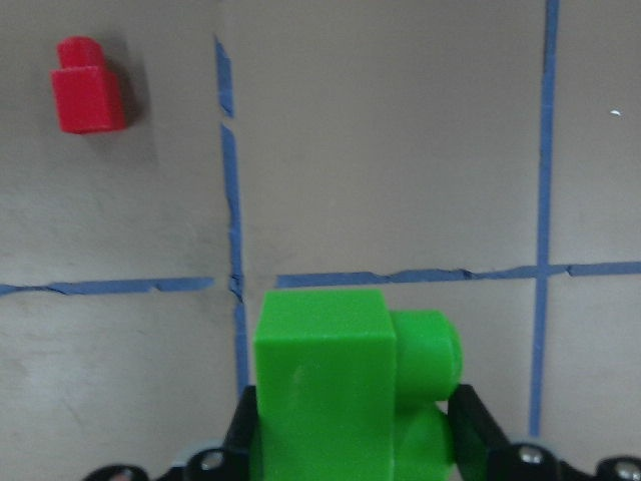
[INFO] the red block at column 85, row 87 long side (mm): 59
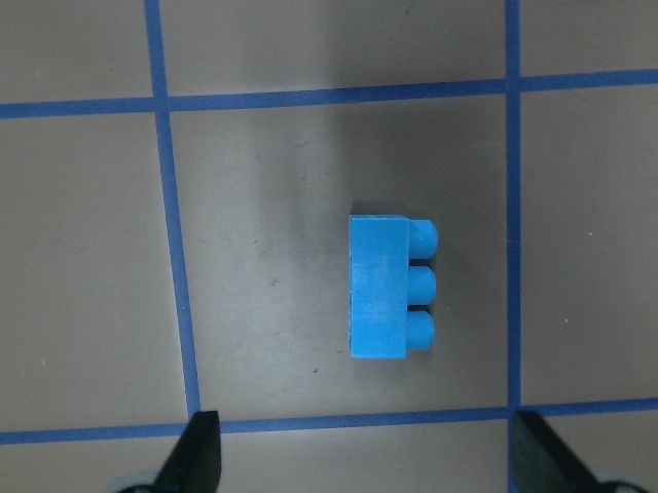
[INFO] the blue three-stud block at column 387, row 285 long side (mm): 95
